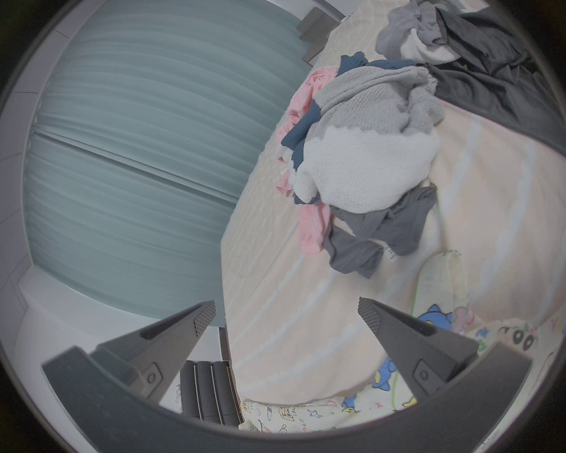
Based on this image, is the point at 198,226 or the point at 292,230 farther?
the point at 198,226

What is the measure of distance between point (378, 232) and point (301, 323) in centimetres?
19.4

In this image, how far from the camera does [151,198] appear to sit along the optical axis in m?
0.919

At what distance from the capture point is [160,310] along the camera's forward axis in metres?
1.292

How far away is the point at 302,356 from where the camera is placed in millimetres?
201

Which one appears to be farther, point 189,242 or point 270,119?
point 189,242

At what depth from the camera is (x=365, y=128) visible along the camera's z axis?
11.2 cm

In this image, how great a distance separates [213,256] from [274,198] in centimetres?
111.8

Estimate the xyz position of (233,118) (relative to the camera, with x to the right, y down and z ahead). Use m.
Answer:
(-0.351, -0.773, 0.919)

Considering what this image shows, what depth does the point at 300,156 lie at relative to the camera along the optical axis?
22.7 cm

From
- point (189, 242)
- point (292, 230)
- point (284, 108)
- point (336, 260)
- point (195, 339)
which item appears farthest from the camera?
point (189, 242)

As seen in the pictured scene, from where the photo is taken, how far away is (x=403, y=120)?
10.3cm

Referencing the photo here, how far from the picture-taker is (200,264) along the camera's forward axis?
131.4 centimetres

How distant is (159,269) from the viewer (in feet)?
3.805

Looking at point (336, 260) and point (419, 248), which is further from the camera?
point (336, 260)

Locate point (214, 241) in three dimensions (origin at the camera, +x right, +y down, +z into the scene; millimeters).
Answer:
(-604, 128, 1270)

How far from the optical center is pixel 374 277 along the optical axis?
0.530ft

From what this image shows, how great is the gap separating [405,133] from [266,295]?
382mm

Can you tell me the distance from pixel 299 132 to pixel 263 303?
0.368 m

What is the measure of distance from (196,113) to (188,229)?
0.882 metres

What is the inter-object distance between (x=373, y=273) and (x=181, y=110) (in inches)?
51.32

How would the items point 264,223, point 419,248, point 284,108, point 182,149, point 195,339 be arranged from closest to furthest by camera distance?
point 195,339 < point 419,248 < point 264,223 < point 182,149 < point 284,108

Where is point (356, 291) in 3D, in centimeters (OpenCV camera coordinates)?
(9.4, 8.2, 17.4)
